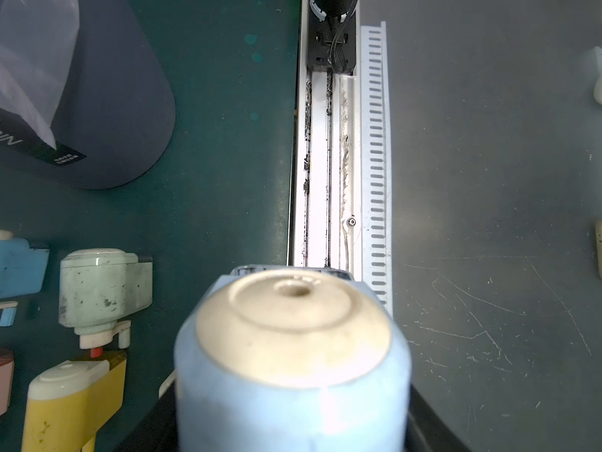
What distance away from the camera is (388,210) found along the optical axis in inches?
13.54

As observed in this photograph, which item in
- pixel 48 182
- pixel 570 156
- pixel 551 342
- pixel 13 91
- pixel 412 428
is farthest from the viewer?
pixel 570 156

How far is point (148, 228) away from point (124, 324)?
0.106 metres

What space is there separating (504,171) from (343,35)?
0.948 ft

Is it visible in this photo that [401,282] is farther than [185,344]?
Yes

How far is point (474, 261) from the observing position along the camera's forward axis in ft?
1.137

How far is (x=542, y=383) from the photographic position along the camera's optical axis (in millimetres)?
337

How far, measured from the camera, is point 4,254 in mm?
239

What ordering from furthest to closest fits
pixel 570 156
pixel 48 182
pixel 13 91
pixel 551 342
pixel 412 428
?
pixel 570 156, pixel 551 342, pixel 48 182, pixel 13 91, pixel 412 428

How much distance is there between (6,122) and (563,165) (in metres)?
0.609

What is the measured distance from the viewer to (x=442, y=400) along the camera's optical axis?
1.053 ft

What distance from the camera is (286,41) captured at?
0.362 metres

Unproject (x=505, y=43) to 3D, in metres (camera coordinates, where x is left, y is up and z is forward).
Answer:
(-0.311, 0.260, 0.395)

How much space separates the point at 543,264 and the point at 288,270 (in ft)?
1.396

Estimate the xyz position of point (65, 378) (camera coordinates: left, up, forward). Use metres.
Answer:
(0.208, -0.126, 0.216)

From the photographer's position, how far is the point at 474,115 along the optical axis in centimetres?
37.4

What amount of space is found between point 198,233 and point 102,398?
0.593ft

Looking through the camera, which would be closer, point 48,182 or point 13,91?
point 13,91

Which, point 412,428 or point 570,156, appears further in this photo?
point 570,156

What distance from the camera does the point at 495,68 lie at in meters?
0.387

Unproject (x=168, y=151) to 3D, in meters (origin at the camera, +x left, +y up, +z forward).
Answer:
(0.177, 0.093, 0.324)

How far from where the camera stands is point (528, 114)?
38.3 cm

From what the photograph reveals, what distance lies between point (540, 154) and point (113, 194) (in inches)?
23.13
